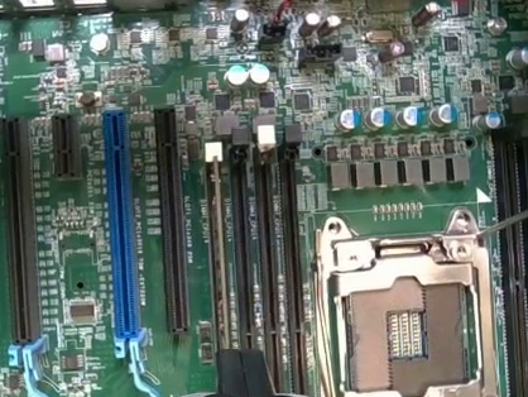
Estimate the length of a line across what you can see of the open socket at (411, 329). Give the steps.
True span ≈ 7.1 cm
Opposite edges: (332, 337), (493, 321)
Span in the image = √((493 - 332)² + (337 - 321)²) = 162 px
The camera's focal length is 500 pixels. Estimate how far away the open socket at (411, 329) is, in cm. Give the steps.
Depth = focal length · true span / span in the image = 500 · 7.1 / 162 = 21.9 cm
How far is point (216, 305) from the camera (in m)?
0.208
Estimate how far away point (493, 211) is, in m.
0.214
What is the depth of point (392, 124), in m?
0.213
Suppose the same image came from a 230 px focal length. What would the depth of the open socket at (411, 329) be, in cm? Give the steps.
Depth = focal length · true span / span in the image = 230 · 7.1 / 162 = 10.1 cm
